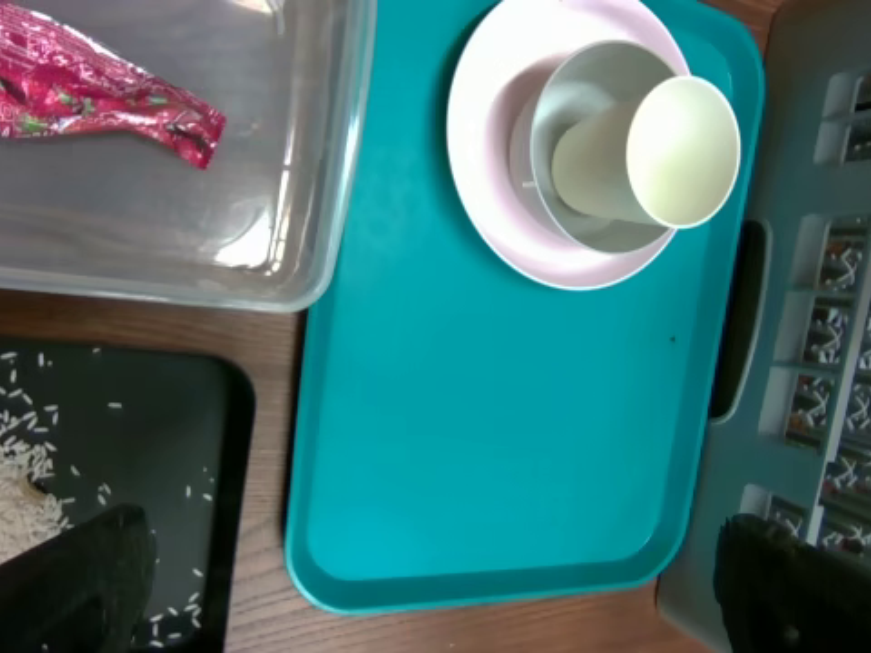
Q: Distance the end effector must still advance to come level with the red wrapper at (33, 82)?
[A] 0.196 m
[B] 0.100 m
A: [A]
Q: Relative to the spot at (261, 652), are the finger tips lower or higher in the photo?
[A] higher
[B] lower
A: [A]
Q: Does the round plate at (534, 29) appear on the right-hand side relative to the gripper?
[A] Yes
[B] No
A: [A]
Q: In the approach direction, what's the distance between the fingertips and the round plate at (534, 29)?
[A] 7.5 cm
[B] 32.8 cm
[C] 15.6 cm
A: [B]
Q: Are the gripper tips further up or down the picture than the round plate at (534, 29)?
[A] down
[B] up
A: [A]
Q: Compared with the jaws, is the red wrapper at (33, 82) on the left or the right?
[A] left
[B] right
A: [A]
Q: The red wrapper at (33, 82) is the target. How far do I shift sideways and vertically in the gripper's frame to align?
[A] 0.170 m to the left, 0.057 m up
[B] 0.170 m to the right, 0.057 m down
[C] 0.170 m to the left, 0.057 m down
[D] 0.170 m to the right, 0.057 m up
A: [A]
